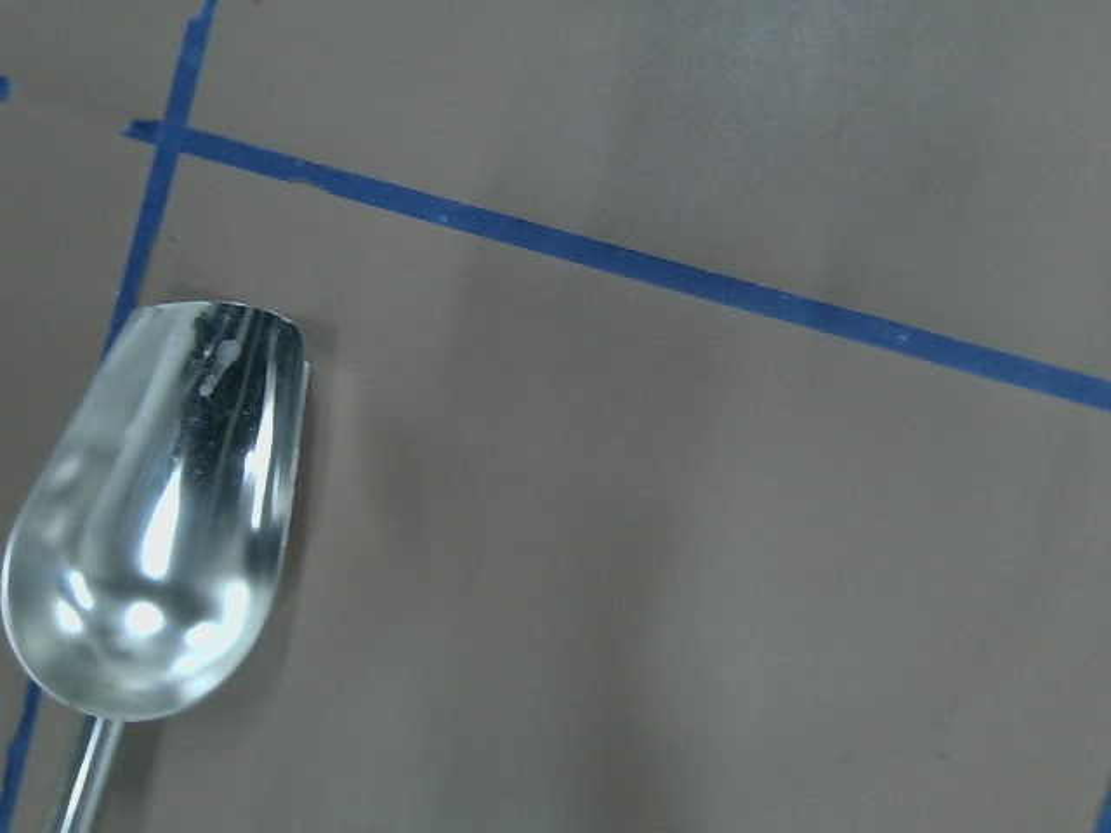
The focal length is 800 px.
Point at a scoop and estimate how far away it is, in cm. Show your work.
Location: (148, 538)
Edges: (28, 501), (262, 618)
Apparent size = sqrt((262 - 28)^2 + (618 - 501)^2) = 262 px
Physical size ≈ 9.1 cm
Distance = focal length * physical size / apparent size = 800 * 9.1 / 262 = 27.8 cm
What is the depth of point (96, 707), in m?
0.275
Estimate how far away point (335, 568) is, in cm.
31.1
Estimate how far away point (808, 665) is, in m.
0.291
